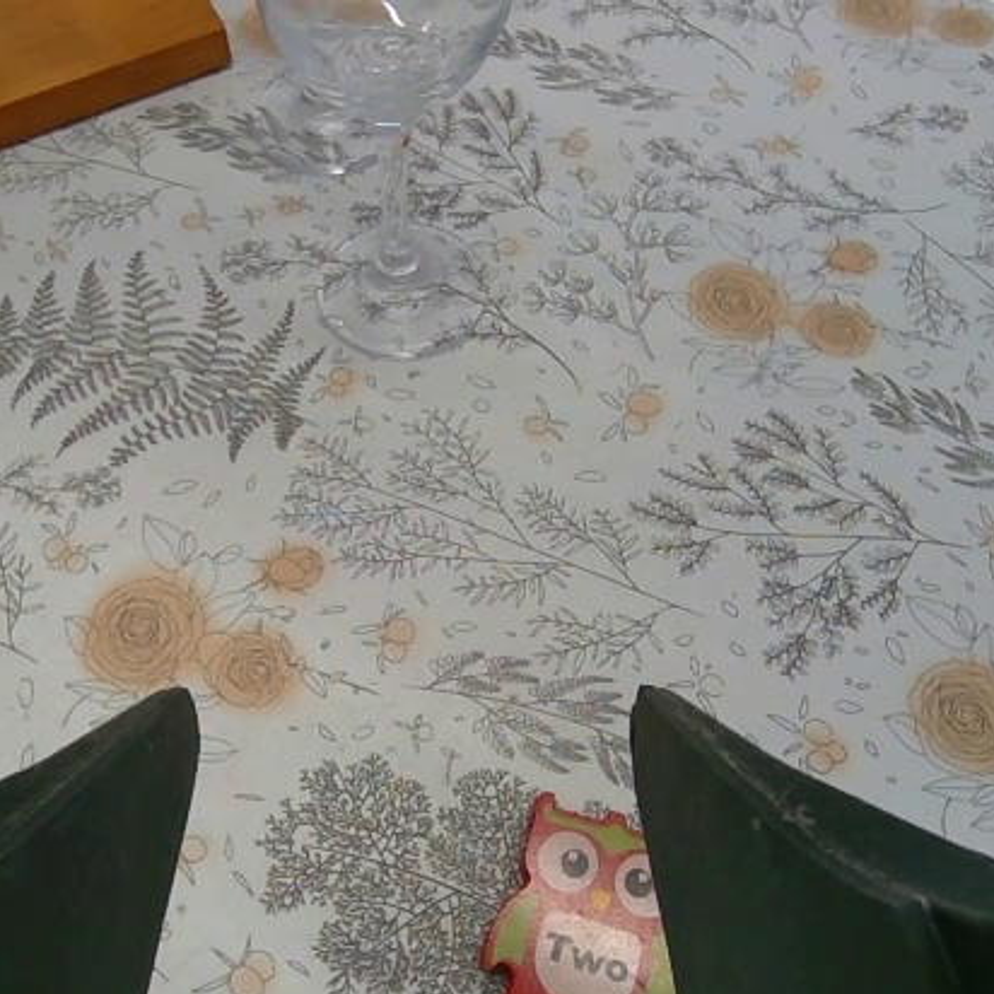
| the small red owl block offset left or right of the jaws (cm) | right: 4.6 |
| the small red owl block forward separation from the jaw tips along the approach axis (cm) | 1.5 |
